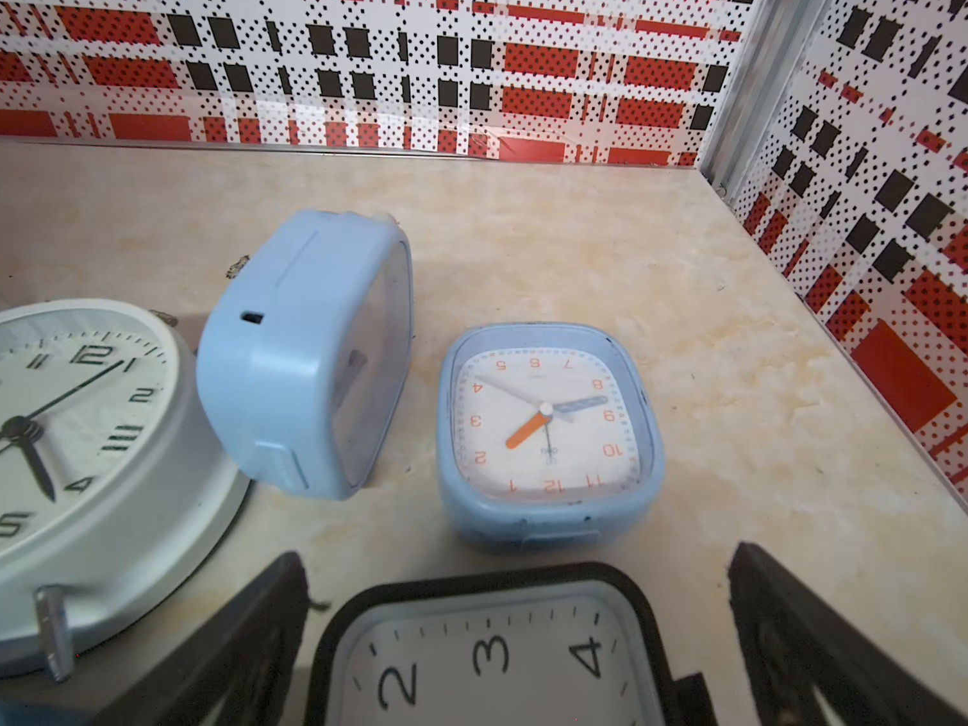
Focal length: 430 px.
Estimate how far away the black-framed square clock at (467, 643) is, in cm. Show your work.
Actual size ≈ 9.8 cm
Edges: (319, 643), (662, 644)
Size in pixels = sqrt((662 - 319)^2 + (644 - 643)^2) = 343 px
Distance from the camera = focal length * actual size / size in pixels = 430 * 9.8 / 343 = 12.3 cm
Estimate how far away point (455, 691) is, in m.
0.118
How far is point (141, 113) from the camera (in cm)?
40.2
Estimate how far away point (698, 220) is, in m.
0.372
